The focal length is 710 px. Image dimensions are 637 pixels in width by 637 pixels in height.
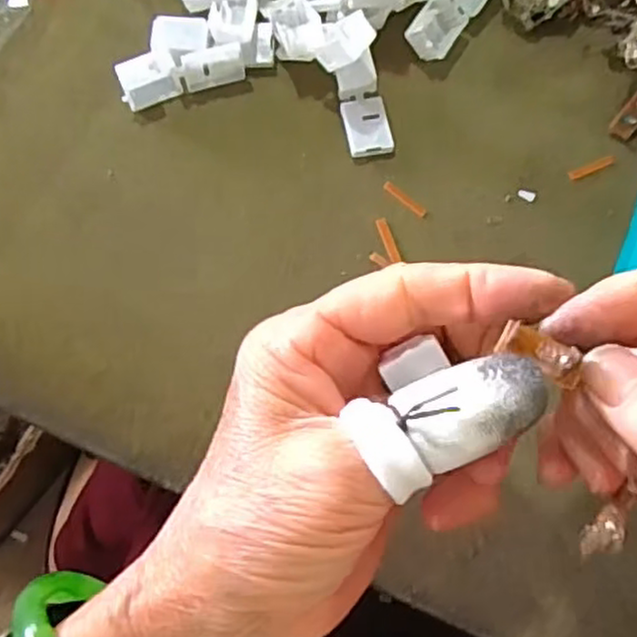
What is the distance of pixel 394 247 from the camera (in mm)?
308

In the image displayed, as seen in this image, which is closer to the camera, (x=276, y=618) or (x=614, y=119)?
(x=276, y=618)

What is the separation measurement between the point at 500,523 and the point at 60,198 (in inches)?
9.19

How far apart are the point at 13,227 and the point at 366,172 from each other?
0.157 metres

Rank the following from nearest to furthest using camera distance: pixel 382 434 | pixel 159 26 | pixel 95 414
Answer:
pixel 382 434 < pixel 95 414 < pixel 159 26

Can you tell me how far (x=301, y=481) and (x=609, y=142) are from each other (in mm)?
237

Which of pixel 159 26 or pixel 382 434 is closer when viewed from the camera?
pixel 382 434

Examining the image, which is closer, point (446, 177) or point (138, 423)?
point (138, 423)

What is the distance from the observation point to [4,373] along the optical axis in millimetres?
288

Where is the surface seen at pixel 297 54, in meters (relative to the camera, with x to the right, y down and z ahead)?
(-0.009, -0.114, 0.312)

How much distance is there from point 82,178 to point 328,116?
4.48 inches

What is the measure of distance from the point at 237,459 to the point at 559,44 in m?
0.265

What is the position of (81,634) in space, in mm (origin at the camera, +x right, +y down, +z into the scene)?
(-69, 92, 199)

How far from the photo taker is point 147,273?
1.000 feet

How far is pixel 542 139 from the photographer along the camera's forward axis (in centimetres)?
32.7

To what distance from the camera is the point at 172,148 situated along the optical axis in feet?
1.045

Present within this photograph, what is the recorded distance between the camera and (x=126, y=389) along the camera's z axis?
0.291 metres

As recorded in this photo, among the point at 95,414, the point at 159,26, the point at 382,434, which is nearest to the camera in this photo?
the point at 382,434

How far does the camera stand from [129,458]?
0.282m

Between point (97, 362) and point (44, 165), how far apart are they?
0.308ft

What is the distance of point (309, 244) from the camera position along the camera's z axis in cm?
31.0

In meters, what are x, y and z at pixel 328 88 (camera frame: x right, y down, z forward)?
(0.004, -0.105, 0.328)

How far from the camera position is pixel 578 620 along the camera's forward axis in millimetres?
274
